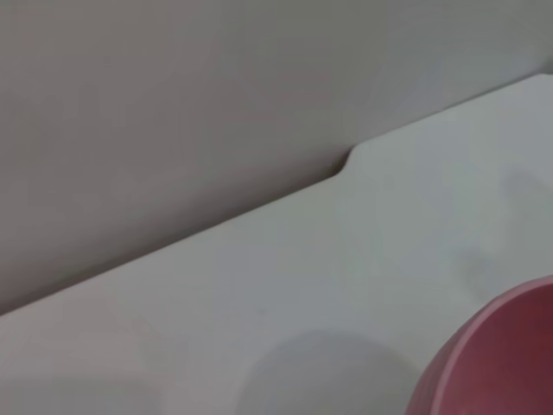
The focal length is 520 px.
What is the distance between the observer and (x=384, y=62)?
1.440 feet

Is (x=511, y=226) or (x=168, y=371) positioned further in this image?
(x=511, y=226)

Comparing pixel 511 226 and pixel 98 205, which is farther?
pixel 511 226

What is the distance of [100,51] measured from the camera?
0.264 metres

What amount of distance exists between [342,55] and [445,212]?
17.5 centimetres

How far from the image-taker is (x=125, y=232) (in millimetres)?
383

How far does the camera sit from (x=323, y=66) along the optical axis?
1.277 feet

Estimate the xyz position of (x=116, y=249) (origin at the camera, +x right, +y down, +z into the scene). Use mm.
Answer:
(-114, 29, 391)

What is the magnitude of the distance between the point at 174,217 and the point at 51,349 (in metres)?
0.134

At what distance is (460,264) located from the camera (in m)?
0.432

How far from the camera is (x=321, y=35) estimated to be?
1.191 feet

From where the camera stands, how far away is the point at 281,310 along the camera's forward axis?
1.204 ft

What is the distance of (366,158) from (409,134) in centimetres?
7.3

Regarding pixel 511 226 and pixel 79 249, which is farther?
pixel 511 226

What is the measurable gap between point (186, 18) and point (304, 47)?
0.341 ft

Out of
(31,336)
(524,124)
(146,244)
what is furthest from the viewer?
(524,124)

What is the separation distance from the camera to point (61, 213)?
329mm

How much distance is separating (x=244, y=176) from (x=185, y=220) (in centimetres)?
6.0

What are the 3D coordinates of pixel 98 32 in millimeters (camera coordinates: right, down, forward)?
(-83, -85, 255)

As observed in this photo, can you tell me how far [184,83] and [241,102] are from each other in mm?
56

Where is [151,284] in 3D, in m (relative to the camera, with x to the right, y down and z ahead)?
(-0.081, 0.051, 0.361)

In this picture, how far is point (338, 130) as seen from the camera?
0.473m

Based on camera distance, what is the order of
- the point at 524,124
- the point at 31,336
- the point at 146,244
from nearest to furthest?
1. the point at 31,336
2. the point at 146,244
3. the point at 524,124
